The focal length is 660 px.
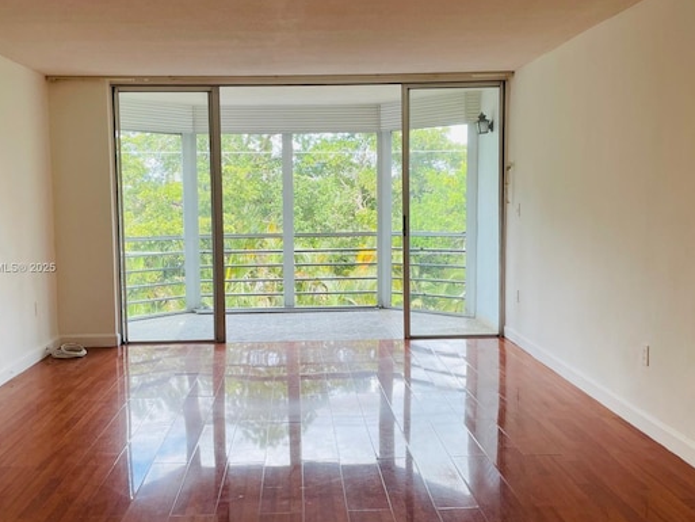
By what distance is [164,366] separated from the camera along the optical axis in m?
4.82

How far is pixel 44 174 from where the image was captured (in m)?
5.15

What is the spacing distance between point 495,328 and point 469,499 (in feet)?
11.2

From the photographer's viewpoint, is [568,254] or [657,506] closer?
[657,506]

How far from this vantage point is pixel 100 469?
2.88m

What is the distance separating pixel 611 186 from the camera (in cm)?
379

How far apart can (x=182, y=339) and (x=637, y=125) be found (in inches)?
155

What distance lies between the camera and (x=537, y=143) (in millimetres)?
4984

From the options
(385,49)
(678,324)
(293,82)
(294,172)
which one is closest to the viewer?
(678,324)

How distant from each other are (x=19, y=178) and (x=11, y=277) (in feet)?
2.39

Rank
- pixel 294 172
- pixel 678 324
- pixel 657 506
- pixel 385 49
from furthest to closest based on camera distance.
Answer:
pixel 294 172, pixel 385 49, pixel 678 324, pixel 657 506

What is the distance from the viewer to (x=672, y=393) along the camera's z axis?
10.5ft

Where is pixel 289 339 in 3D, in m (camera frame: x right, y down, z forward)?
(-0.53, 0.71, 5.95)

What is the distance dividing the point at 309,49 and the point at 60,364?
9.72 feet

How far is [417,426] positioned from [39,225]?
340 centimetres

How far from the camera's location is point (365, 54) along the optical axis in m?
4.56

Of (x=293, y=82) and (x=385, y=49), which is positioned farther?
(x=293, y=82)

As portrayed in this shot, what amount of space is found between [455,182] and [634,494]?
3572 millimetres

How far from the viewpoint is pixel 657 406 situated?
3321 mm

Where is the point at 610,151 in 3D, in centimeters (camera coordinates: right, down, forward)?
(148, -62, 380)

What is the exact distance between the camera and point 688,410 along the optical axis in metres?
3.05

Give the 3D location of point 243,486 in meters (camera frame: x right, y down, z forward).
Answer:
(-0.44, 0.94, 2.73)

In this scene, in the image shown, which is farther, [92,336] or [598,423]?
[92,336]
